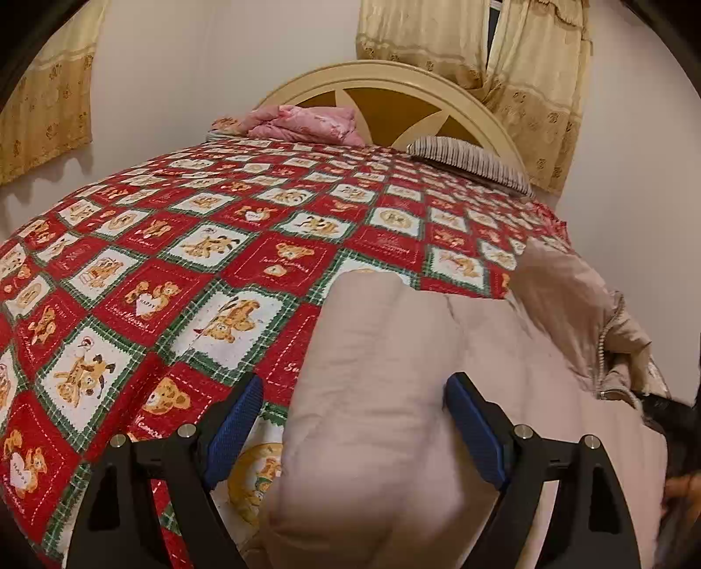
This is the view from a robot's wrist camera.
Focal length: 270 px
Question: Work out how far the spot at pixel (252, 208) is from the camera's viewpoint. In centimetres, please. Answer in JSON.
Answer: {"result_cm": 35.6}

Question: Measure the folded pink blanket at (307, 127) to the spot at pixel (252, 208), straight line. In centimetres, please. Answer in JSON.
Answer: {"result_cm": 89.8}

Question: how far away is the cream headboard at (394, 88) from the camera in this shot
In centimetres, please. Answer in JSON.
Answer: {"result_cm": 115.1}

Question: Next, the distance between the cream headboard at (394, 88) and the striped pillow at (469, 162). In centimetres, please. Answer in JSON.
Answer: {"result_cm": 64.0}

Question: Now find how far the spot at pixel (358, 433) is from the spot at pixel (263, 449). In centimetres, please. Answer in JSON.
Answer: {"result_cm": 6.7}

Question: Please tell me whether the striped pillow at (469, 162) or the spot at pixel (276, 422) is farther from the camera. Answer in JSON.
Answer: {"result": "striped pillow at (469, 162)"}

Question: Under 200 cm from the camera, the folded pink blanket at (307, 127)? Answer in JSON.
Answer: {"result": true}

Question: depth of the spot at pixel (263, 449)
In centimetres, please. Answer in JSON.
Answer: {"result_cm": 12.5}

